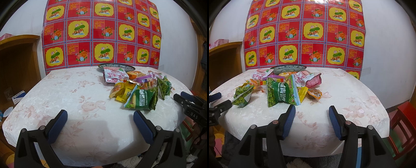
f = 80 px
Depth reading at the patterned ceramic plate near (288, 68)? -> 395 mm
Depth reading at point (305, 113)? -> 123 mm
Depth reading at point (351, 146)? -> 44 mm
Depth reading at point (251, 80)? -> 159 mm
